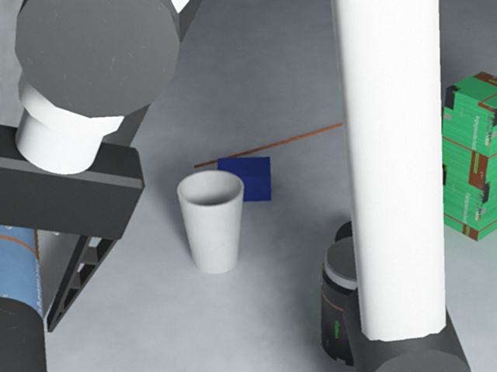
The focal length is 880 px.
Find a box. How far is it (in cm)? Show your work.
Position in the image: (470, 156)
Opposite edges: (469, 77), (469, 237)
Apparent size = 237 − 77 = 160 px
Actual size ≈ 21.7 cm
Distance = focal length × actual size / apparent size = 880 × 21.7 / 160 = 119.3 cm
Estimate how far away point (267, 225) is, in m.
1.229
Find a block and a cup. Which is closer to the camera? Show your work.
Block: at (250, 176), depth ≈ 125.8 cm
Cup: at (212, 221), depth ≈ 108.6 cm
Compare the depths: 108.6 < 125.8
Closer: cup
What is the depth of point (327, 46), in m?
1.712
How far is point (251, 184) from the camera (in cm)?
126.4
